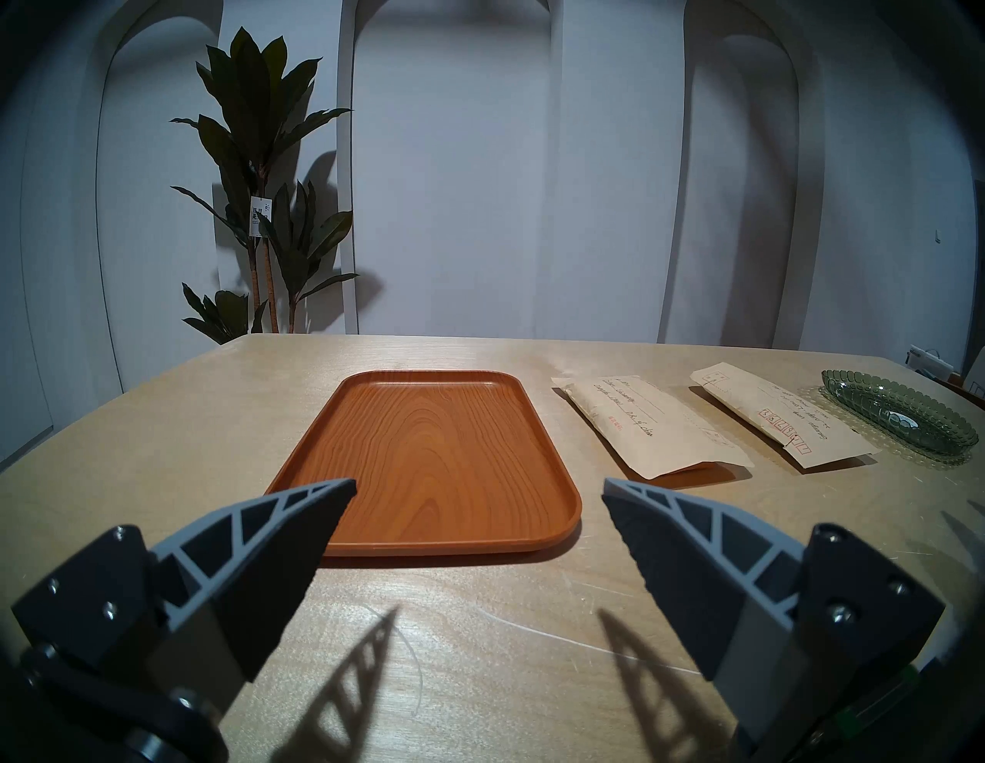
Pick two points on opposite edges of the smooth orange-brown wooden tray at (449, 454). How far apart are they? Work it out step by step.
Physical span ≈ 17.2 cm
Edge pixels: (283, 464), (561, 461)
Apparent span = √((561 - 283)² + (464 - 461)²) = 278 px
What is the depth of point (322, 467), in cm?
23.3
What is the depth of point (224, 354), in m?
0.46
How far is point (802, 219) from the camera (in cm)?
160.9
